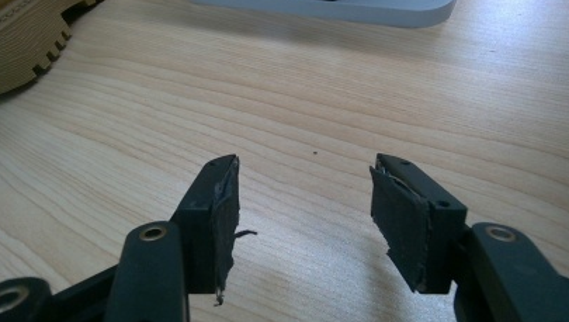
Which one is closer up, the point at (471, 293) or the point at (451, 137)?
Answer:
The point at (471, 293), by the look of it.
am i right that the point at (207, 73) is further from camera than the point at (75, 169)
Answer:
yep
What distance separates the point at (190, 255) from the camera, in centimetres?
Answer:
Looks like 7.0 centimeters.
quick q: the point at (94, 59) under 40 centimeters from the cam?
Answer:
yep
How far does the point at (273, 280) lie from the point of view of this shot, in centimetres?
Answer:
The camera is 12.4 centimeters from the point at (273, 280).
